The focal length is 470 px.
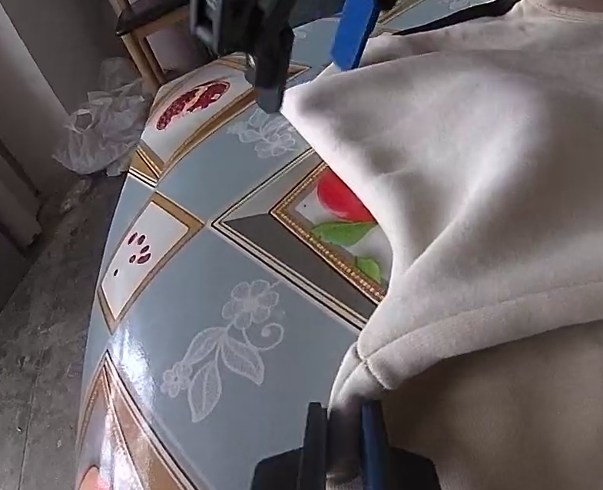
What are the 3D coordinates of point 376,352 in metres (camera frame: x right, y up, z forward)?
(0.019, -0.027, 0.116)

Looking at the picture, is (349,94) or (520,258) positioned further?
(349,94)

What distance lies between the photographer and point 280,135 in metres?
0.262

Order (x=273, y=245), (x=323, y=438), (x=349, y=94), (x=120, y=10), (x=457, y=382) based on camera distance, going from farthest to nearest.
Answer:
(x=120, y=10)
(x=349, y=94)
(x=273, y=245)
(x=457, y=382)
(x=323, y=438)

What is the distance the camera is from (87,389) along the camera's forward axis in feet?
0.678

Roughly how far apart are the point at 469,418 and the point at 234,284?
110 millimetres

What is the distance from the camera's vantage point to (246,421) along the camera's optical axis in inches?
5.71

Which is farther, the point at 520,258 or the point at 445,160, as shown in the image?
the point at 445,160

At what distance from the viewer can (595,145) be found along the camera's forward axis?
6.06 inches

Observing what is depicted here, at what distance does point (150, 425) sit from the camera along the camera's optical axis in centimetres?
15.8

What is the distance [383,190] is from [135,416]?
127mm

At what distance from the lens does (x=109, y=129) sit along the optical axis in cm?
131.2

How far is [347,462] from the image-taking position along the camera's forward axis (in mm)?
106

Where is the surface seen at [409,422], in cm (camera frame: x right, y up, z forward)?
(2.8, -4.6, 11.5)

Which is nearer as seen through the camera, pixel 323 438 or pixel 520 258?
pixel 323 438

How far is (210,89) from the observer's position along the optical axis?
348 millimetres

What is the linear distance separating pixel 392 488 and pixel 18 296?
1308mm

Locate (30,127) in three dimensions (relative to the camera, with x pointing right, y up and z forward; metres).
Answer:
(-0.869, 0.399, 1.313)

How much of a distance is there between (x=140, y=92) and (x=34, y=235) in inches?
21.04

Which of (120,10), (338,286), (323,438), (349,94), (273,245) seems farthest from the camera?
(120,10)

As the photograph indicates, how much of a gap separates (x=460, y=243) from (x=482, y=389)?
43mm

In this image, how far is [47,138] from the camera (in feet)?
4.418

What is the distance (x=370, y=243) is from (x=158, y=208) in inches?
5.16
